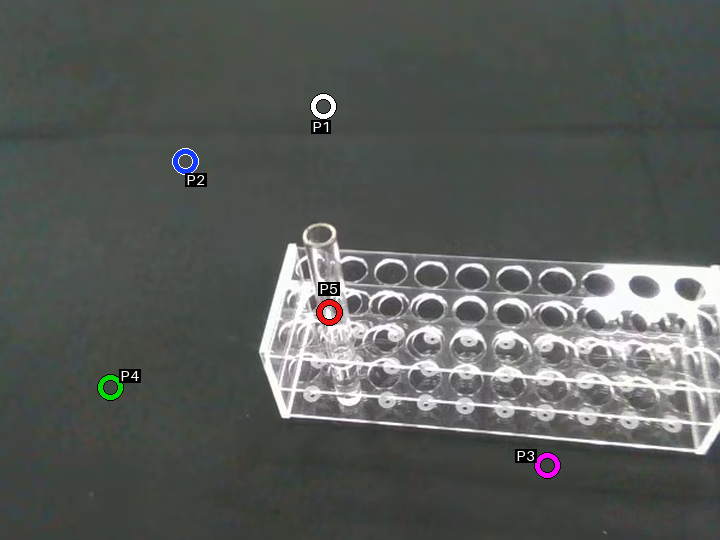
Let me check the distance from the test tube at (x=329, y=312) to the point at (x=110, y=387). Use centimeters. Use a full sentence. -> distance from the test tube at (x=329, y=312) to the point at (x=110, y=387) is roughly 18.1 centimetres
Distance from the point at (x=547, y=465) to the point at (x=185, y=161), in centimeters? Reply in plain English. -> Straight-line distance, the point at (x=185, y=161) to the point at (x=547, y=465): 37.9 centimetres.
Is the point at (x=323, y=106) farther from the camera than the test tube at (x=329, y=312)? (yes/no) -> Yes
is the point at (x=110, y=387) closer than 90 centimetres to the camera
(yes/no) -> Yes
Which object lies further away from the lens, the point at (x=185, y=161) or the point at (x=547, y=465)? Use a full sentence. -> Of the pair the point at (x=185, y=161) and the point at (x=547, y=465), the one farther out is the point at (x=185, y=161).
